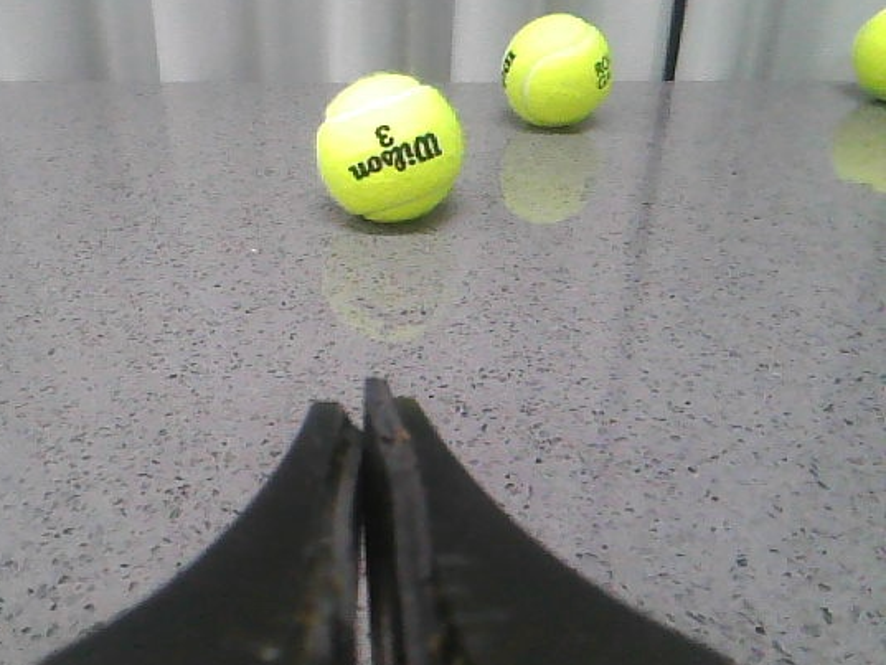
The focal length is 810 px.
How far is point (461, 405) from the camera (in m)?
0.260
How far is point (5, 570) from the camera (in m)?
0.205
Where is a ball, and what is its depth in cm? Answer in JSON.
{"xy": [390, 149], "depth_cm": 36.4}
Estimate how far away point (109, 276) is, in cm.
35.6
